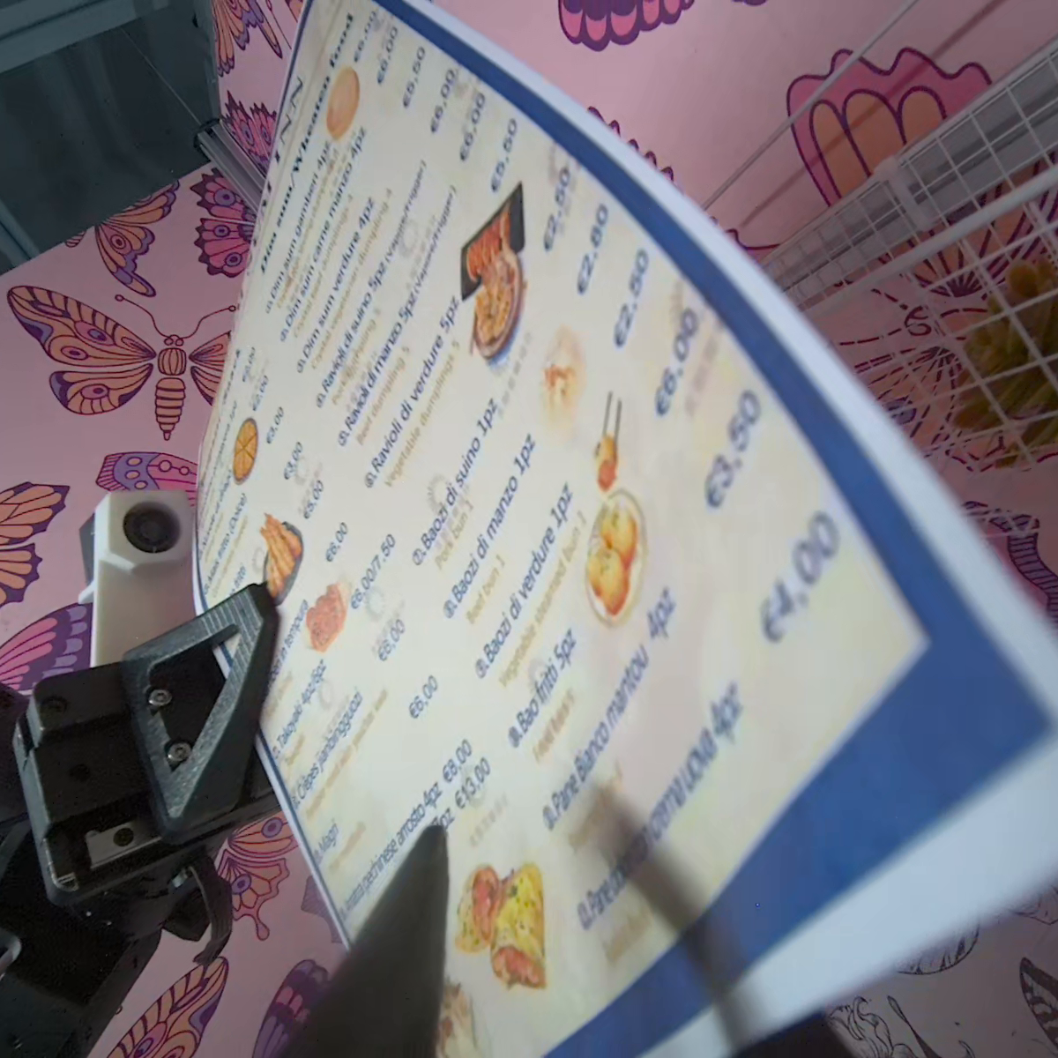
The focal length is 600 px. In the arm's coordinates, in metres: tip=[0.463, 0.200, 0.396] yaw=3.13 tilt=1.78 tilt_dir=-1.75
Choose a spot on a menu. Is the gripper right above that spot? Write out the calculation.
Menu: at (651, 648)
Going straight down, the gripper lands at: (596, 900)
Offset right in the picture: about 0.031 m
Offset up in the picture: about 0.001 m
Picture right, in the arm's axes = (cos(yaw), sin(yaw)) = (cos(3.13), sin(3.13)) = (-1.000, 0.012)
Picture up, in the arm's axes = (-sin(yaw), cos(yaw)) = (-0.012, -1.000)
Move = offset right * picture right + offset up * picture up = 0.031 * (-1.000, 0.012) + 0.001 * (-0.012, -1.000) = (-0.031, -0.001) m
Target = tip + move = (0.463, 0.200) + (-0.031, -0.001) = (0.432, 0.199) m
Length of the move = sqrt((-0.031)^2 + (-0.001)^2) = 0.031 m
Lined up (within 0.02 m)? 0.031 >= 0.02, so no
